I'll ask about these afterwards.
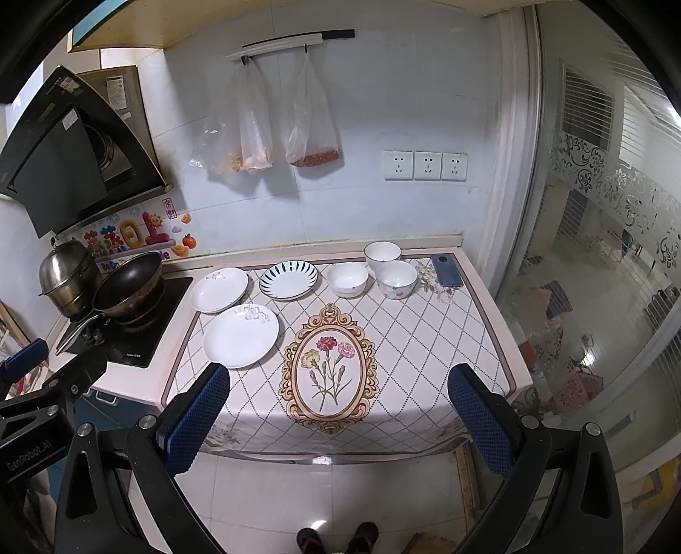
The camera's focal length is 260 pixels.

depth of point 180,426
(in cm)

6.8cm

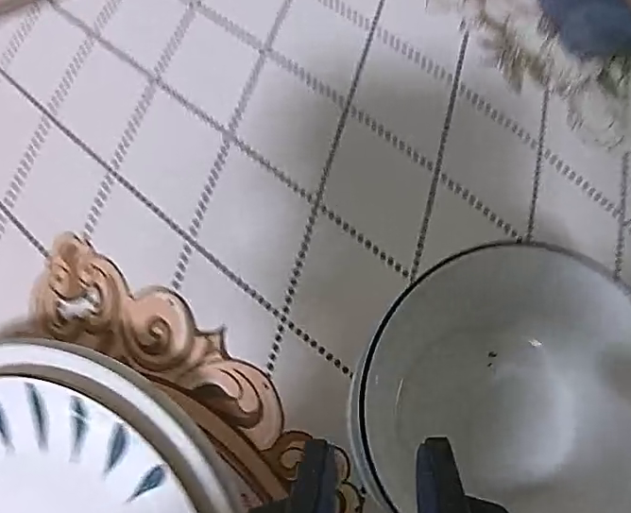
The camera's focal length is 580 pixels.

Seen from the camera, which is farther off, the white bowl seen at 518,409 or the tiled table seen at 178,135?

The tiled table

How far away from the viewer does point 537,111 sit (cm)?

32.0cm

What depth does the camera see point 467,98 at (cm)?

32.1cm

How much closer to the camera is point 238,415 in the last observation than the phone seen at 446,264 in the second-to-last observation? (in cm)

52.5cm

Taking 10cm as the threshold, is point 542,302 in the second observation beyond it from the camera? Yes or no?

Yes

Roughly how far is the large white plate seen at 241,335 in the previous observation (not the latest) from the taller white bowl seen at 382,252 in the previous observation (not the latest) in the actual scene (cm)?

46.5cm

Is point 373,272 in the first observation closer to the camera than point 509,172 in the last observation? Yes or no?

No

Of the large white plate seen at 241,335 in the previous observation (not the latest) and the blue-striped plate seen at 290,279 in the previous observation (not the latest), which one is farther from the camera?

The blue-striped plate

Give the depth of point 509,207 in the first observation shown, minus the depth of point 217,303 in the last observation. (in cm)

32.8cm

